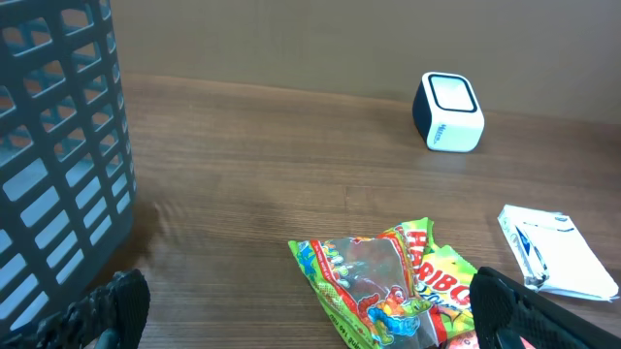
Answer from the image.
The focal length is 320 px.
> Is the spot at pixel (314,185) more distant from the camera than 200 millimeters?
yes
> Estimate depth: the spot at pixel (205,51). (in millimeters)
579 millimeters
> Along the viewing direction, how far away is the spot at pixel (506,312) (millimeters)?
76 millimeters
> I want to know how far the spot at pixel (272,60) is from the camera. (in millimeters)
590 millimeters
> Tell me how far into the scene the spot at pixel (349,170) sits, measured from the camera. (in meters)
0.446 meters
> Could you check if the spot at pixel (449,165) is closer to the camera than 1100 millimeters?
yes
